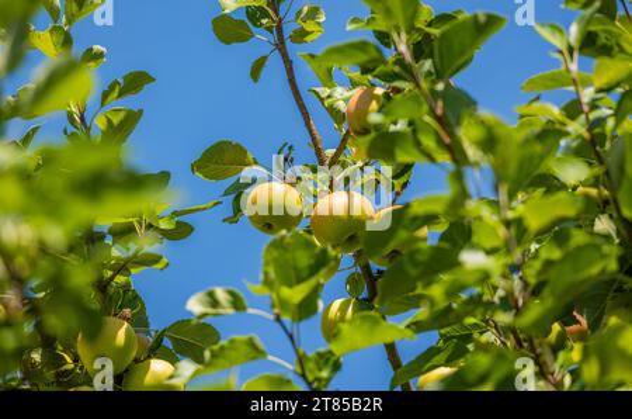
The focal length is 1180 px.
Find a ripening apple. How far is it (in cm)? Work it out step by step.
Pixel: (341, 220)
Edge pixels: (320, 243), (364, 197)
Span in the image = sqrt((364 - 320)^2 + (243 - 197)^2) = 64 px
Real span: about 8.1 cm
Depth = focal length * real span / span in the image = 1180 * 8.1 / 64 = 149.3 cm
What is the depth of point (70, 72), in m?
0.791
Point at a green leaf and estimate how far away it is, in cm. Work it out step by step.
Pixel: (297, 273)
Edge pixels: (292, 319), (301, 232)
Span in the image = sqrt((301 - 292)^2 + (319 - 232)^2) = 87 px
Real span: about 7.4 cm
Depth = focal length * real span / span in the image = 1180 * 7.4 / 87 = 100.4 cm
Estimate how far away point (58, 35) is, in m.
1.638
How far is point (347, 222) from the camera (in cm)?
148.8
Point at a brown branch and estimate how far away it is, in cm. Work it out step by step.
Pixel: (295, 350)
Edge pixels: (277, 314), (312, 390)
Span in the image = sqrt((312 - 277)^2 + (390 - 314)^2) = 84 px
Real span: about 7.2 cm
Depth = focal length * real span / span in the image = 1180 * 7.2 / 84 = 101.1 cm
